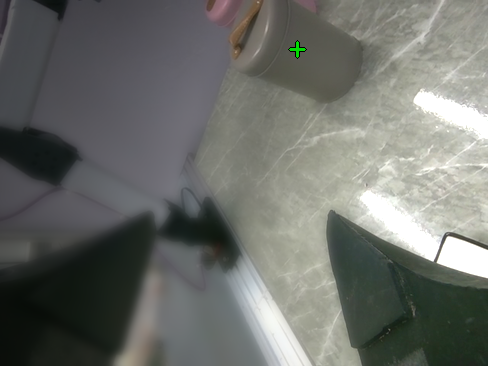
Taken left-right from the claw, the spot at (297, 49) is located sixty-one millimetres to the right.
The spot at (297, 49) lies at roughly three hundred sixty-two millimetres from the camera.
